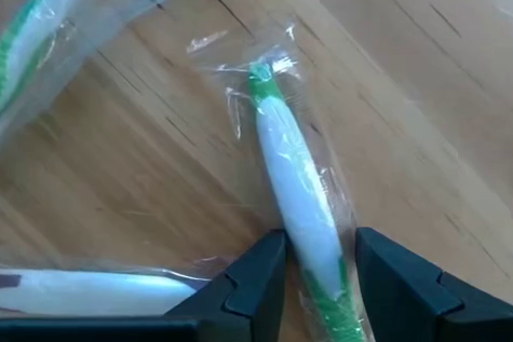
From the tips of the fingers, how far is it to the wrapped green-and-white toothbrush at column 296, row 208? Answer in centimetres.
1.6 cm
